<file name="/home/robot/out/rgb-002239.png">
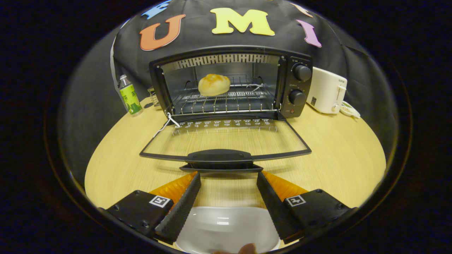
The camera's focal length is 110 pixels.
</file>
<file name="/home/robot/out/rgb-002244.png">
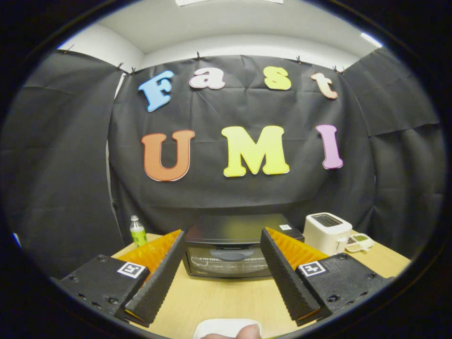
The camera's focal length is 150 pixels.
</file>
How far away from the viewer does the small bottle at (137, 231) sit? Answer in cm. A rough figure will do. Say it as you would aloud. Forty-five centimetres
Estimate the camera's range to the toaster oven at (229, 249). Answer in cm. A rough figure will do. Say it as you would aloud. Thirty-two centimetres
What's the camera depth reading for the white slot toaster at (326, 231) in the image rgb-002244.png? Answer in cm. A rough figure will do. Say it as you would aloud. Thirty-five centimetres
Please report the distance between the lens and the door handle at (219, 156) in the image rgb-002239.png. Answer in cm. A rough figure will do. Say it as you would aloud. Fourteen centimetres
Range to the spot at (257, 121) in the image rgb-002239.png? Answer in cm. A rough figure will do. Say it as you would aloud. Twenty-seven centimetres
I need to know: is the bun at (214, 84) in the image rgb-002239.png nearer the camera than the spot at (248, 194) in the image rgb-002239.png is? Nope
